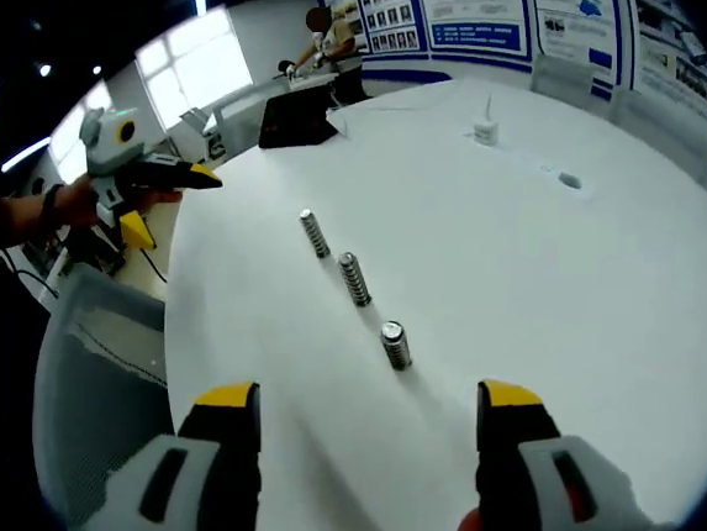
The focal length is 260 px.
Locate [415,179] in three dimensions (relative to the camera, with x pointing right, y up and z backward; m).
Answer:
(0.086, 0.121, -0.344)

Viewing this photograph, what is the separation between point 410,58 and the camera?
2.240 m

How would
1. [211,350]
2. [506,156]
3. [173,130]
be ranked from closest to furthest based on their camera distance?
[211,350], [506,156], [173,130]

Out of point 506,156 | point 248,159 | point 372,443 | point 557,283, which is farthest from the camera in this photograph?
point 248,159

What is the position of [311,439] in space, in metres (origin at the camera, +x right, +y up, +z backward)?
(-0.033, -0.130, -0.162)

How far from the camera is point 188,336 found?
25.7 centimetres

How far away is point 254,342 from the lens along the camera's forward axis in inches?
9.12

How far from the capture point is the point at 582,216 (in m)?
0.225

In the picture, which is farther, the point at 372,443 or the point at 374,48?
the point at 374,48

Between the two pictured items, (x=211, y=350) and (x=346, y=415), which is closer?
(x=346, y=415)

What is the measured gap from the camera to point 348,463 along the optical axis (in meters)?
0.144

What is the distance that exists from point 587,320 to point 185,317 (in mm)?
438

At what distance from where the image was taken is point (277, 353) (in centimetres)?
21.8

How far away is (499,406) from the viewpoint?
7.1cm

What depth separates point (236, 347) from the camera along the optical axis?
0.232m

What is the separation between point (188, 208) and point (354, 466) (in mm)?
608

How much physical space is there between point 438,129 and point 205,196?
53.5 centimetres

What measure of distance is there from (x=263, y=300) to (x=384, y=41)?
3.544 metres

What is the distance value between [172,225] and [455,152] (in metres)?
2.956

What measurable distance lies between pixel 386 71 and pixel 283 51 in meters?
1.908

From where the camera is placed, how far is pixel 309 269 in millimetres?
278

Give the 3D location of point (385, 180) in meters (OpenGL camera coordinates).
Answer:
(0.045, 0.122, -0.358)

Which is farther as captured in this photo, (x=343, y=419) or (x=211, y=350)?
(x=211, y=350)
